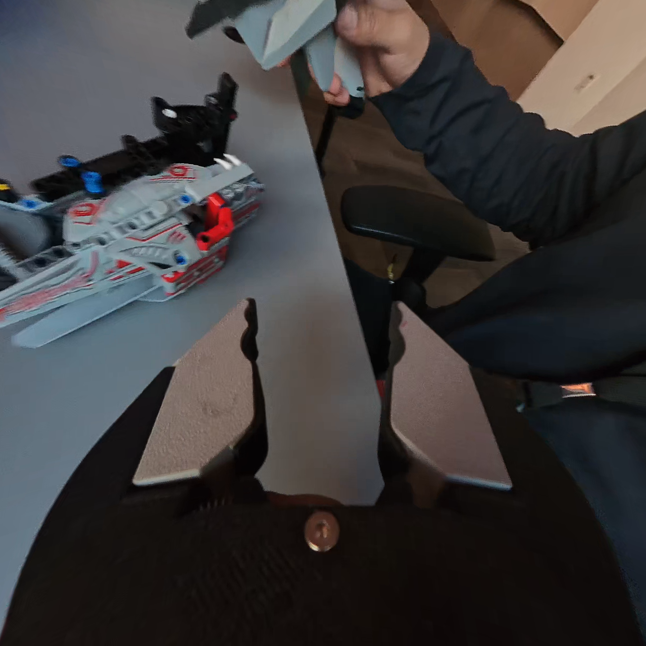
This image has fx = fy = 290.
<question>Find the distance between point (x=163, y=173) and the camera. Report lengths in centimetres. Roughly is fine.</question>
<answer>The depth is 17 centimetres.</answer>
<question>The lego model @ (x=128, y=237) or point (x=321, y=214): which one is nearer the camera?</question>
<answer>That's the lego model @ (x=128, y=237).</answer>
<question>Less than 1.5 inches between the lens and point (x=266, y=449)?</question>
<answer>nope</answer>
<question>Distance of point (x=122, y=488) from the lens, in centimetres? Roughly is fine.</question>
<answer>About 6 centimetres from the camera.</answer>
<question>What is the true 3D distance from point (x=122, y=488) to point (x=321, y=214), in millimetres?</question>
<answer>It's about 264 millimetres.</answer>
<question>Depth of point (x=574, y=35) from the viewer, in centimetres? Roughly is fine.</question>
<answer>Around 203 centimetres.</answer>
